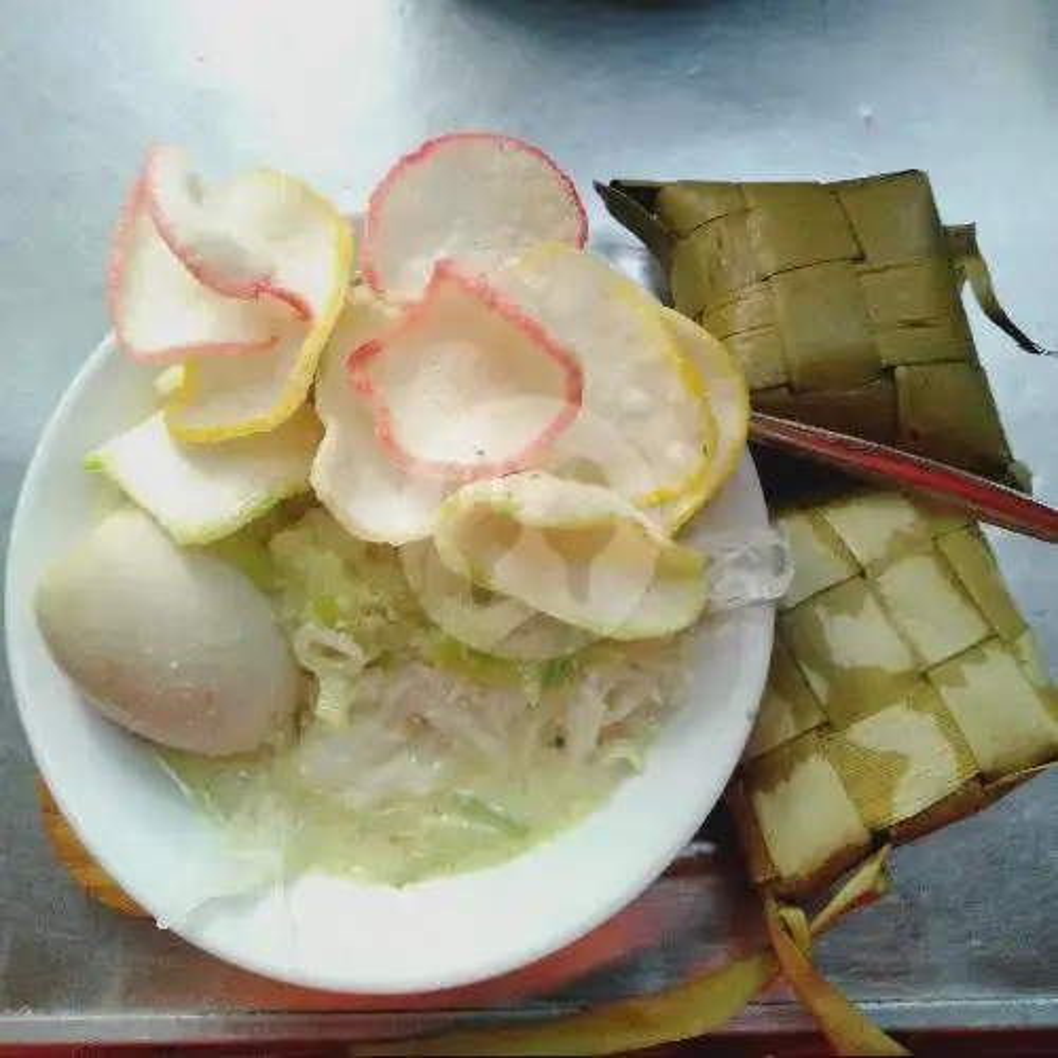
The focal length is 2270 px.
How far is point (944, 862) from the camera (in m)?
0.56
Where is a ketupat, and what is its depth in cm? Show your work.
Pixel: (836, 303)
Endpoints: (616, 180), (1018, 468)
Span in the image = √((1018 − 616)² + (468 − 180)²) = 495 px
True span ≈ 11.5 cm
Distance from the camera = focal length × true span ÷ span in the image = 2270 × 11.5 ÷ 495 = 52.7 cm
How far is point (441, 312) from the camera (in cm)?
47.6
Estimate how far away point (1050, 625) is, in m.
0.57
